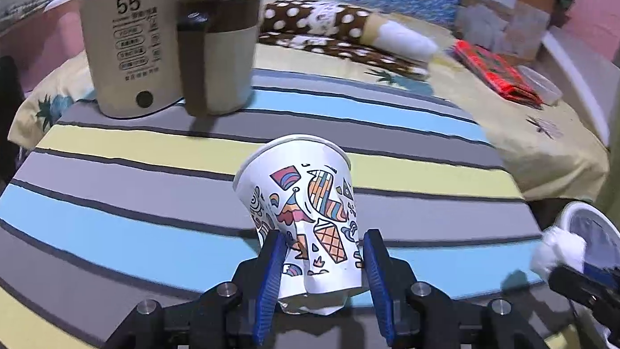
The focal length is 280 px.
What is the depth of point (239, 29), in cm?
22.0
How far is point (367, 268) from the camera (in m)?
0.105
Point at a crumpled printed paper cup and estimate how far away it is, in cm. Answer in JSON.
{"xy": [304, 210], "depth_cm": 11.9}
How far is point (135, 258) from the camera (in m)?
0.146
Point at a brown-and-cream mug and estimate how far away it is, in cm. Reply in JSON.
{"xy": [219, 45], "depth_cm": 21.4}
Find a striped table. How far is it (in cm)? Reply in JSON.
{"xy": [128, 210], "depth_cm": 17.1}
